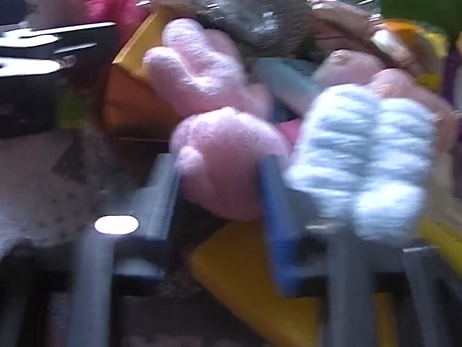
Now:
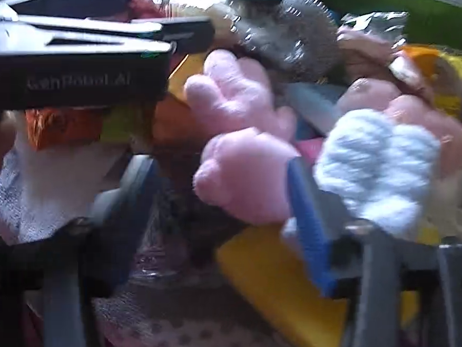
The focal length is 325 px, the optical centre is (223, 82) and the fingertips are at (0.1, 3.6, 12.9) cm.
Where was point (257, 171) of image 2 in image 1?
[241, 157]
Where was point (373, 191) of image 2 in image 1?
[366, 178]
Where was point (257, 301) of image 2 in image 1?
[238, 309]
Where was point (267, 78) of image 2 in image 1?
[237, 51]
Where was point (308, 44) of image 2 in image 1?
[280, 14]
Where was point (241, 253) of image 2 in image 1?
[217, 254]
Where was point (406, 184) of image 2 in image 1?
[404, 166]
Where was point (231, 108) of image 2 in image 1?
[202, 85]
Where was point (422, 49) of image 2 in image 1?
[399, 24]
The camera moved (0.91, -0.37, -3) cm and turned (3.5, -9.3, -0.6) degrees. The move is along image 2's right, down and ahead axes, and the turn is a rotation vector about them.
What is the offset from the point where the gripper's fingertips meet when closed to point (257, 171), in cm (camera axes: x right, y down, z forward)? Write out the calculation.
In image 1: (241, 157)
Lens distortion: small
With the camera's turn undone = (241, 157) rotated by (-3.5, 9.3, 0.6) degrees = (295, 181)
Disparity in x = 295 - 257 = 38 px
Pixels from centre = 295 - 223 = 72 px
Depth = (focal length * move right - pixels from centre * move ahead) / disparity = (325 * 0.91 - 72 * (-3)) / 38 = (295.75 - (-216)) / 38 = 511.75 / 38 = 13.5 cm
Right of the camera = (x - centre x) * depth / focal length = (257 - 223) * 13.5 / 325 = 1.4 cm
Down from the camera = (y - centre y) * depth / focal length = (171 - 82) * 13.5 / 325 = 3.7 cm
From the fingertips = (right, down, depth) - fingertips = (1.4, 3.7, 13.5) - (0.1, 3.6, 12.9) = (1.3, 0.1, 0.6) cm
Between the fingers? maybe
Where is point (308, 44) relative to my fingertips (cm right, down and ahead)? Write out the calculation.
In image 1: (280, 14)
Lens distortion: small
With the camera's turn undone = (280, 14) rotated by (-3.5, 9.3, 0.6) degrees = (336, 33)
Disparity in x = 336 - 308 = 28 px
Pixels from centre = 336 - 223 = 113 px
Depth = (focal length * move right - pixels from centre * move ahead) / disparity = (325 * 0.91 - 113 * (-3)) / 28 = (295.75 - (-339)) / 28 = 634.75 / 28 = 22.7 cm
Right of the camera ~ 6.2 cm
Down from the camera ~ -2.7 cm
From the fingertips = (right, down, depth) - fingertips = (6.2, -2.7, 22.7) - (0.1, 3.6, 12.9) = (6.1, -6.3, 9.8) cm
Between the fingers? no
